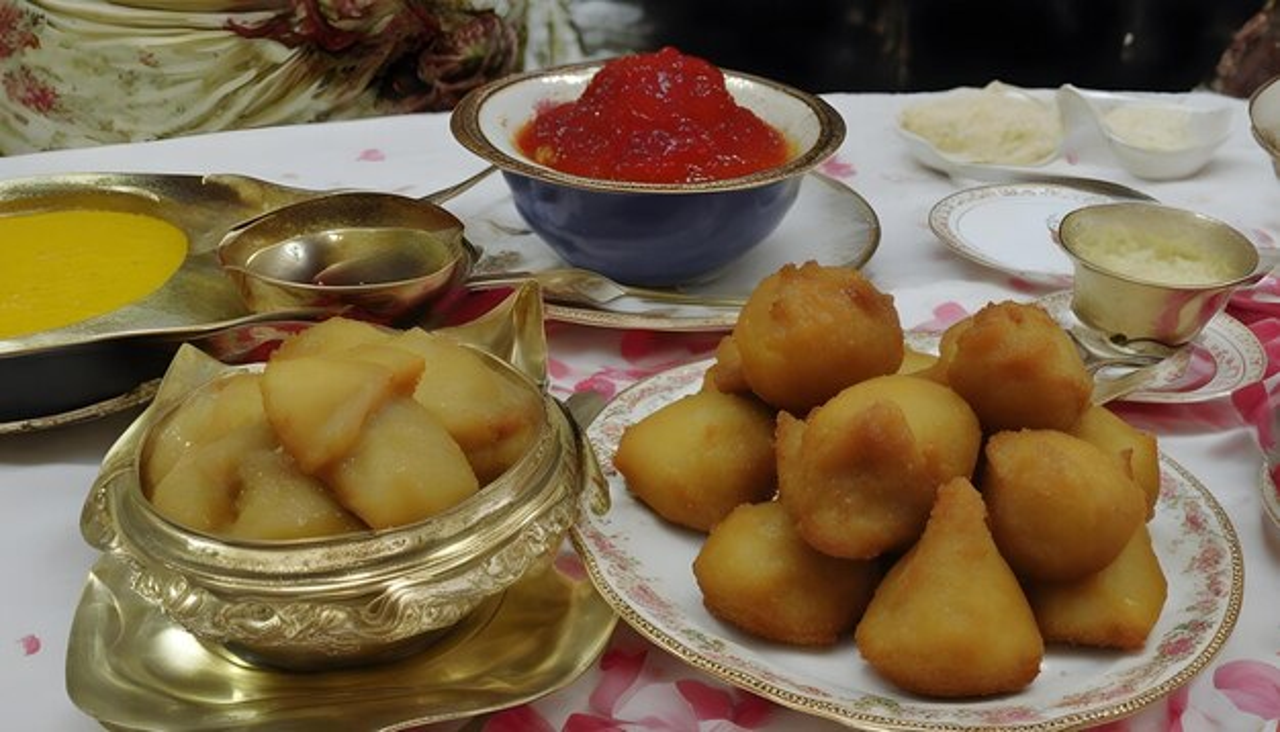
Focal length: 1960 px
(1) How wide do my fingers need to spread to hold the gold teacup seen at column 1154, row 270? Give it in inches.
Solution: Looks like 3.1 inches.
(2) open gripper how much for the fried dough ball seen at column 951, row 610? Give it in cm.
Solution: About 6.7 centimeters.
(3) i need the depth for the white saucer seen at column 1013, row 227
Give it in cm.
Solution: That's 94.3 centimeters.
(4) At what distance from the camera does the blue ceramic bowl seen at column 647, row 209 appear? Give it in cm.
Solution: That's 84.2 centimeters.
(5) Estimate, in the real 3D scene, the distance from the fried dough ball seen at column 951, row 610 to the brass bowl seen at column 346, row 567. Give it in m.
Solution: About 0.186 meters.
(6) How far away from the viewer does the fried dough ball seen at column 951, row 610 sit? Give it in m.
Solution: I'd say 0.607 meters.
